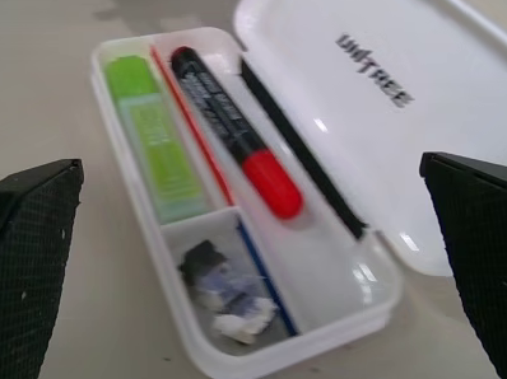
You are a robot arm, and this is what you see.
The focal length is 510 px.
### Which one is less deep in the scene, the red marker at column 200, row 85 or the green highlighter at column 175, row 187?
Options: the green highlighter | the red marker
the green highlighter

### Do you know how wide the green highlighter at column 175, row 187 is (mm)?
22mm.

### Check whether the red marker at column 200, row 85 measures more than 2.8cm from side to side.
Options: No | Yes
No

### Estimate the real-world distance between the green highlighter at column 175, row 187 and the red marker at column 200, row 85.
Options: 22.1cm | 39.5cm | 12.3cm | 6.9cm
6.9cm

